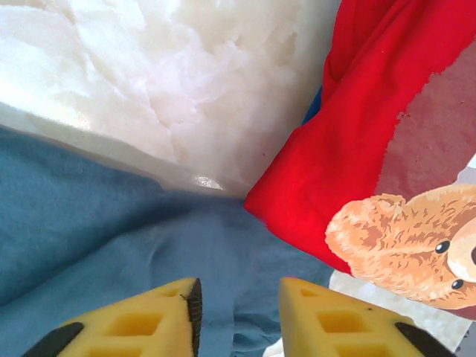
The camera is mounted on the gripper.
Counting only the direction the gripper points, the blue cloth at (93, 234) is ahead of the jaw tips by 6 cm.
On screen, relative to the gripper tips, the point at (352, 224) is higher.
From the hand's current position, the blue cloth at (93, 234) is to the left.
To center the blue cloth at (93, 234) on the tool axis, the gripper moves 8 cm left and 2 cm down.
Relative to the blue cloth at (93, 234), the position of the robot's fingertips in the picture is lower.
